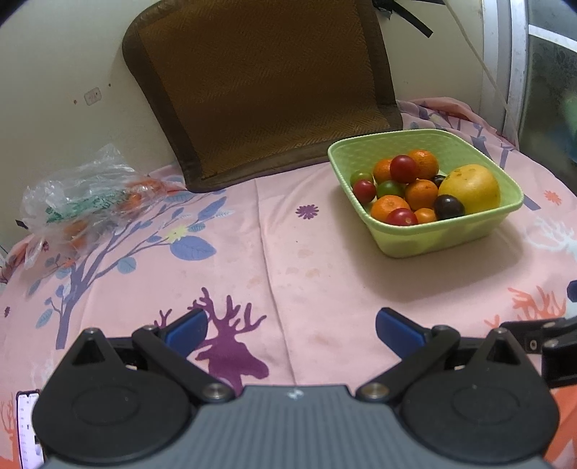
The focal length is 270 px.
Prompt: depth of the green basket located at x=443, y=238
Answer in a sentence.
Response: The depth of the green basket located at x=443, y=238 is 20.1 centimetres.

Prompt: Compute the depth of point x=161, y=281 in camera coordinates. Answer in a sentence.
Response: Looking through the camera, point x=161, y=281 is about 26.3 centimetres away.

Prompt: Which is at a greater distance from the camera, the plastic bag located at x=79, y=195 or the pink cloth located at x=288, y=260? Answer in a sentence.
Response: Of the plastic bag located at x=79, y=195 and the pink cloth located at x=288, y=260, the more distant from the viewpoint is the plastic bag.

